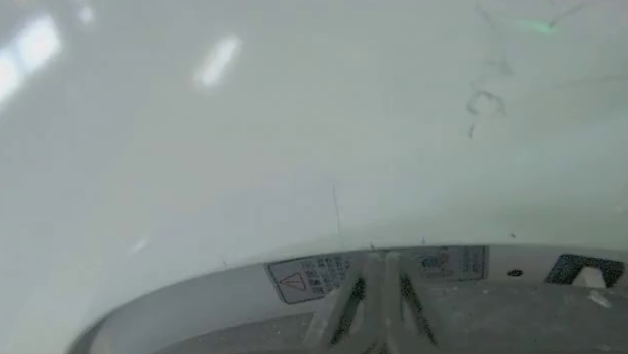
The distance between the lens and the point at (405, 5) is 0.092m.
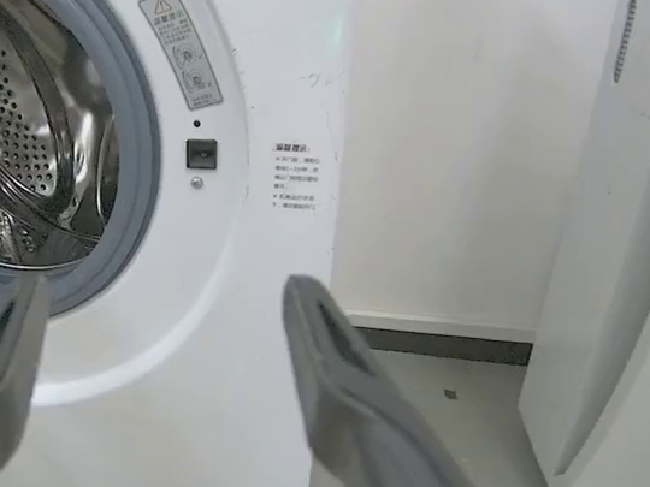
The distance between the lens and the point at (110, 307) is 0.477m.
